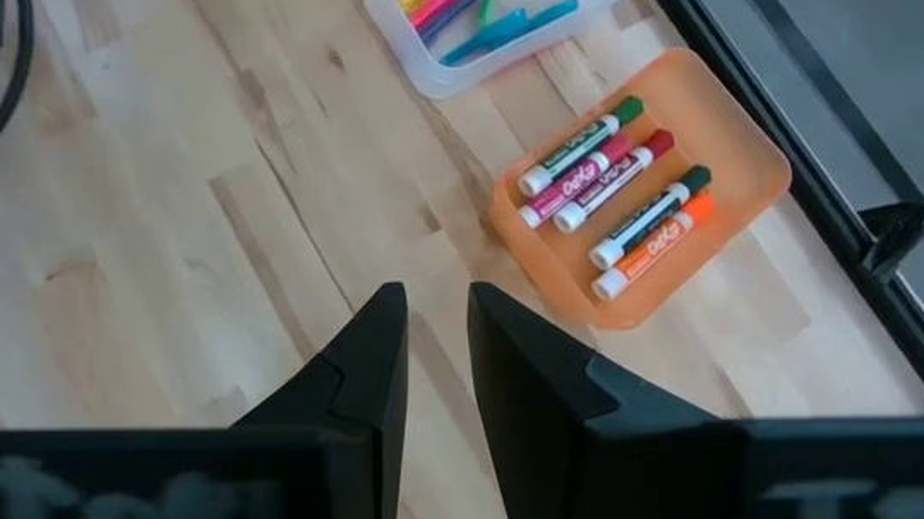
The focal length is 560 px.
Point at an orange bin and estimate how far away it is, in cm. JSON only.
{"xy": [693, 108], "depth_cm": 42.5}
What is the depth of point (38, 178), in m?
0.381
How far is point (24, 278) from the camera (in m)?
0.365
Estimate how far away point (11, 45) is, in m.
0.400
